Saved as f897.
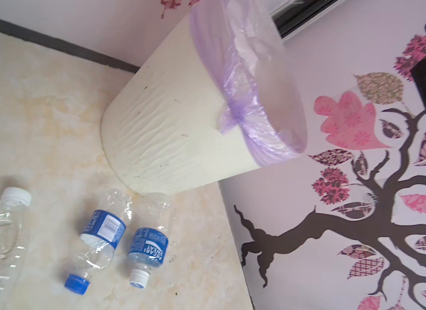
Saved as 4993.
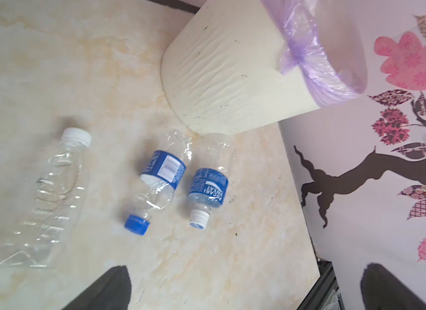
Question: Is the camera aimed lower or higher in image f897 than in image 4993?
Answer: higher

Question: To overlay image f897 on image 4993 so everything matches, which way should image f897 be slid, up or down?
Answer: up

